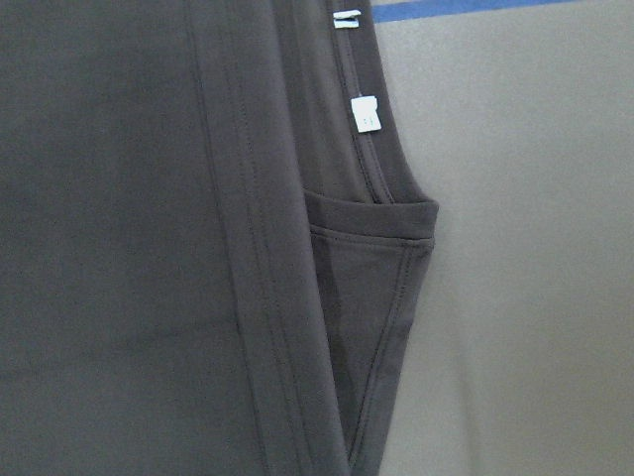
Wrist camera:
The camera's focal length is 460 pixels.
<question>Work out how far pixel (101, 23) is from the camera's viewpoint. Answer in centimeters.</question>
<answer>24.8 cm from the camera.</answer>
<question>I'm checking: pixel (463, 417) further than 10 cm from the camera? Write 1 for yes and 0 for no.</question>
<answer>1</answer>
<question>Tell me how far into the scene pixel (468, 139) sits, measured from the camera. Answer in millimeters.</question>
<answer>I'd estimate 240 mm.</answer>
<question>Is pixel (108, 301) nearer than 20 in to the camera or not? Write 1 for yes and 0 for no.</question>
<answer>1</answer>
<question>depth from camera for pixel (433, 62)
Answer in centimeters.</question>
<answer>Pixel (433, 62) sits about 24.5 cm away.</answer>
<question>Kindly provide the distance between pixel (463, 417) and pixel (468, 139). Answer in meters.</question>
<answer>About 0.140 m.</answer>
